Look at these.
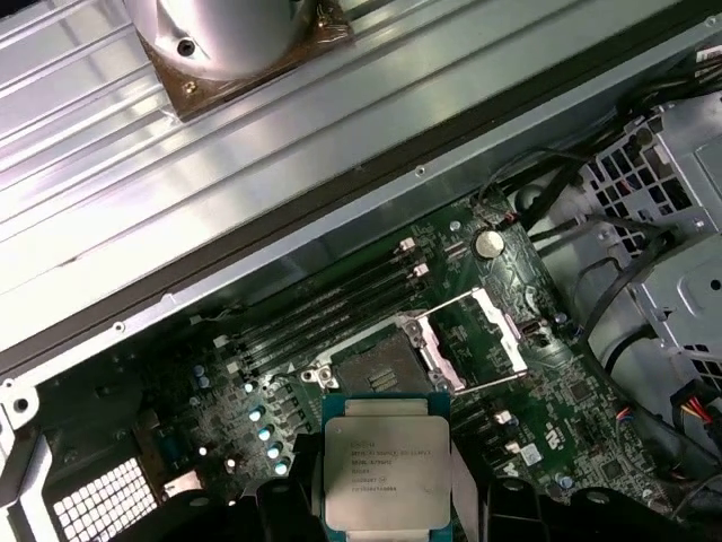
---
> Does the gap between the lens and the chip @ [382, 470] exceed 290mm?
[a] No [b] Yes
a
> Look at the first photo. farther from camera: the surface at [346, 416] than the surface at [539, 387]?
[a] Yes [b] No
b
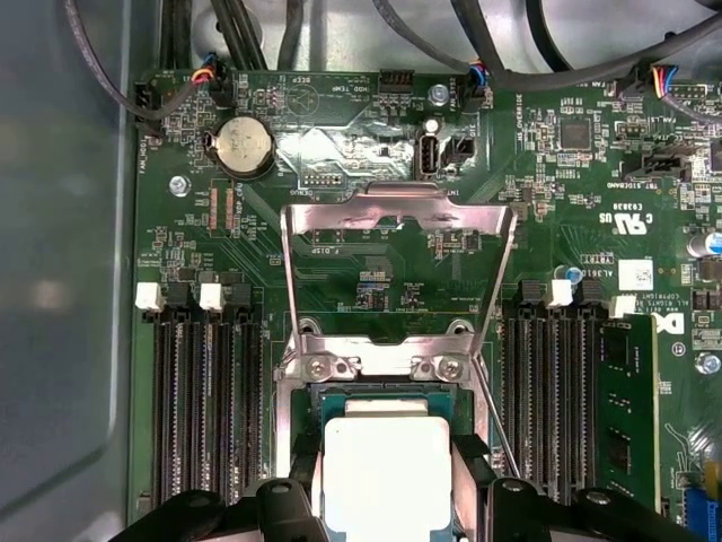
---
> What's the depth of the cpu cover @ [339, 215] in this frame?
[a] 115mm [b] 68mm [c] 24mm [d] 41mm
a
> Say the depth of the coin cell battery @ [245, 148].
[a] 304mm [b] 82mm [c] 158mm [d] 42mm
c
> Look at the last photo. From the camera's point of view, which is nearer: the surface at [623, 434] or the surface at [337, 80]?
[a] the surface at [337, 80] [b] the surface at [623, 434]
b
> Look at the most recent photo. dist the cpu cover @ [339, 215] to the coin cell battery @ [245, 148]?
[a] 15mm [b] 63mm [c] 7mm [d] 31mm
b
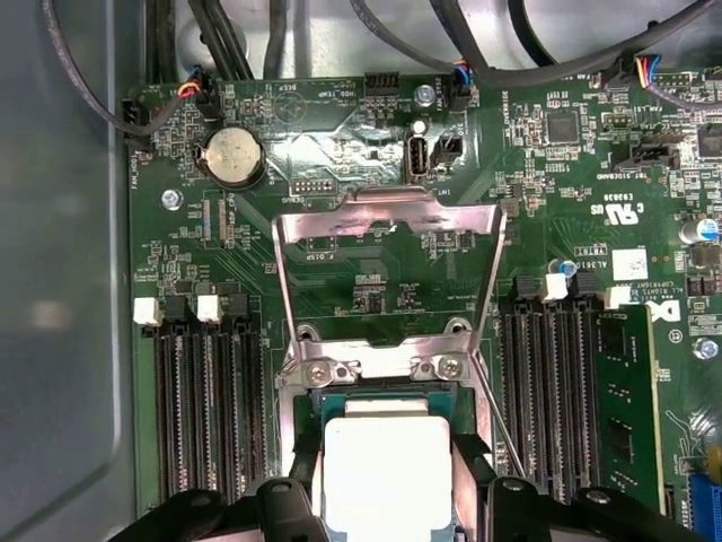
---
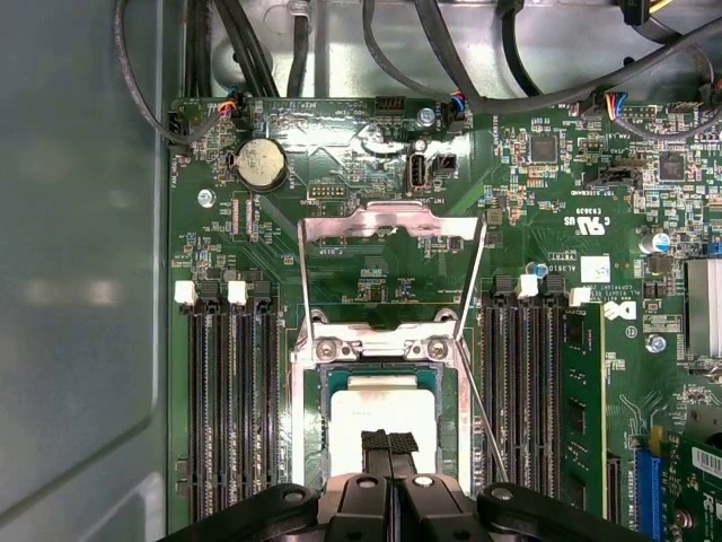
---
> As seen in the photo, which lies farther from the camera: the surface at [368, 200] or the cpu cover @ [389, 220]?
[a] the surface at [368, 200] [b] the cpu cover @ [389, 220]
a
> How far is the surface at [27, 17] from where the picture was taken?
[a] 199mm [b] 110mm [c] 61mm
b
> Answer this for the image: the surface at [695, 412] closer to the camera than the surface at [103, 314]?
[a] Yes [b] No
b
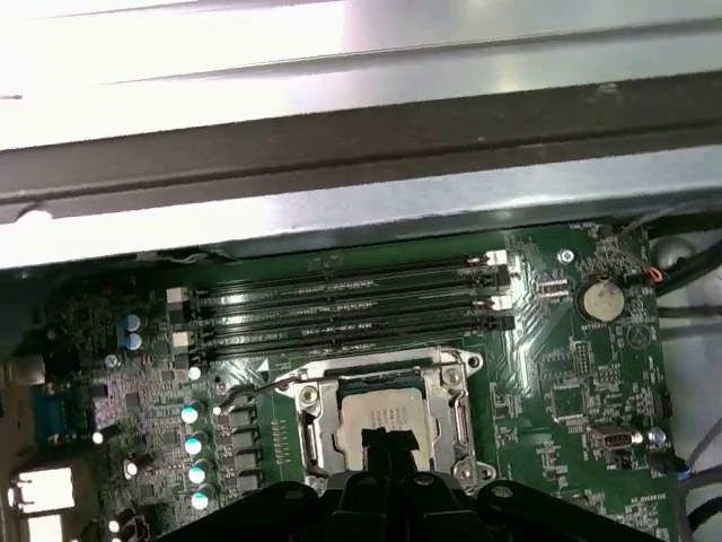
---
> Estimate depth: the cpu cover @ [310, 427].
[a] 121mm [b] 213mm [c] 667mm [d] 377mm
b
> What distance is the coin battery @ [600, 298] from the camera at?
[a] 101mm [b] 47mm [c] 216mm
c
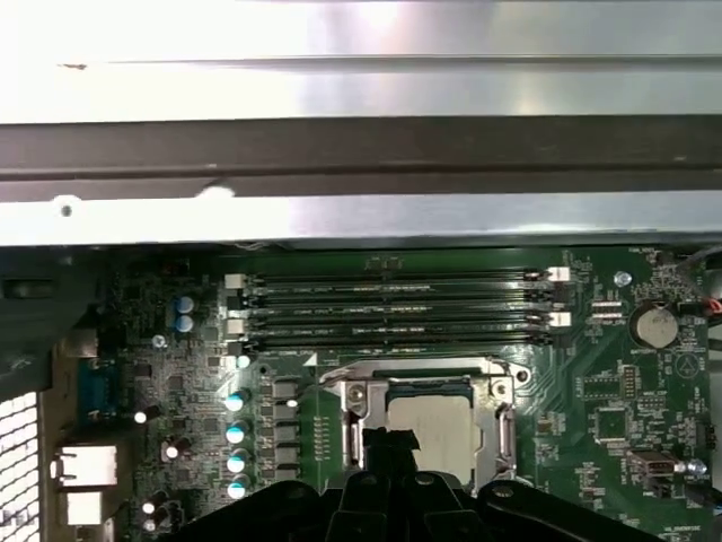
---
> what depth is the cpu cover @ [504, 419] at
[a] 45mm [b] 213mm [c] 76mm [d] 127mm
b
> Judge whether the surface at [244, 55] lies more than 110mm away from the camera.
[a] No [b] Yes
b
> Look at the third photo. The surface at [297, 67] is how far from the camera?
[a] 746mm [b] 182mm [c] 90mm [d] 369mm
b
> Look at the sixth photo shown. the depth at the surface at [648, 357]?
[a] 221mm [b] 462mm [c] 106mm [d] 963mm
a
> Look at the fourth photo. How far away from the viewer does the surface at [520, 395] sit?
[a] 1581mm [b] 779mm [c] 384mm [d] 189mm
d
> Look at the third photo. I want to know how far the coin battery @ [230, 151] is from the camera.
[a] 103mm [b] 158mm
b
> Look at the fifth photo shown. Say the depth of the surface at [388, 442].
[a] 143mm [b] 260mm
a
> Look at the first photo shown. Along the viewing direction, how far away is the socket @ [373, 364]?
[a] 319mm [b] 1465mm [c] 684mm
a
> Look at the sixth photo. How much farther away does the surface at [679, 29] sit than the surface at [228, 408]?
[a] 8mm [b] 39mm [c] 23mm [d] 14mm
b
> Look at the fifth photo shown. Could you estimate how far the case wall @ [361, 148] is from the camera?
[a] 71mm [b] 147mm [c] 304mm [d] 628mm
a
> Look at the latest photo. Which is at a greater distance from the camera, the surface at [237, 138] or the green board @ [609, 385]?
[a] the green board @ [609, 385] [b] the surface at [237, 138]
a
